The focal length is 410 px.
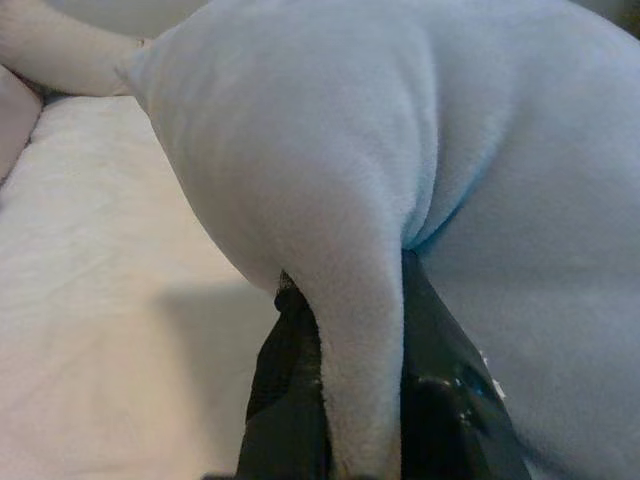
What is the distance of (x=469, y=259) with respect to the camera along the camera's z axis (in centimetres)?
9.7

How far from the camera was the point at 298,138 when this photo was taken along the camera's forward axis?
7.6 centimetres

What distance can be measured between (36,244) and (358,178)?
1.615 feet

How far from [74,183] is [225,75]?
0.565 m

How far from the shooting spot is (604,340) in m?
0.082

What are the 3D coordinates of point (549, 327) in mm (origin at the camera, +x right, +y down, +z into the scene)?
(48, 18, 86)

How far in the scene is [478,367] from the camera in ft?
0.190

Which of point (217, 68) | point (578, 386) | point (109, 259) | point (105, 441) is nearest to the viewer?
point (578, 386)

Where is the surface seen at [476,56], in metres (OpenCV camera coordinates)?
(0.039, -0.047, 0.102)

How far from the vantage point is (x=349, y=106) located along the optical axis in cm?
8.1

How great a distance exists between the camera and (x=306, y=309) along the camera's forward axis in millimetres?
65

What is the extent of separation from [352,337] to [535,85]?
0.084 m

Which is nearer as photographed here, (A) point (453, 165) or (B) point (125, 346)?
(A) point (453, 165)

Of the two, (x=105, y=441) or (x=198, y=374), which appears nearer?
(x=105, y=441)

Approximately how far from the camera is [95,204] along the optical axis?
521mm

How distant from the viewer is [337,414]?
0.058 meters

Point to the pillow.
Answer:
[350, 329]

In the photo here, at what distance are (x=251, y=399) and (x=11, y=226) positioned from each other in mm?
543
